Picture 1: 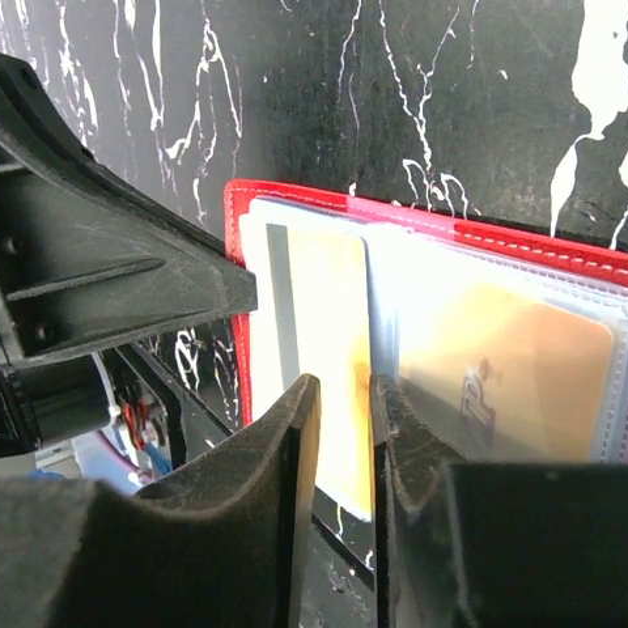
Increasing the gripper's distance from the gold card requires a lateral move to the left.
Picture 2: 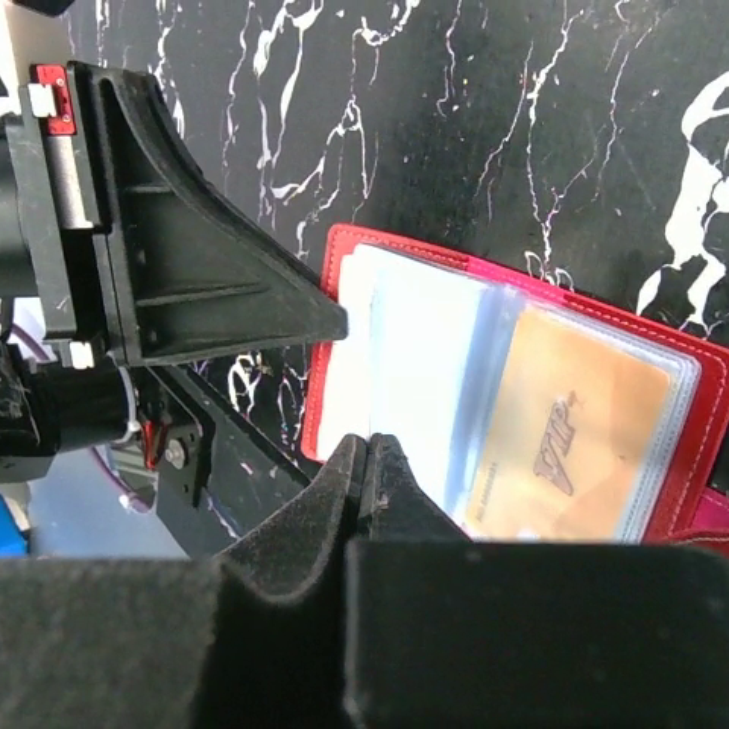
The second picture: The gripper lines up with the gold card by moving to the right.
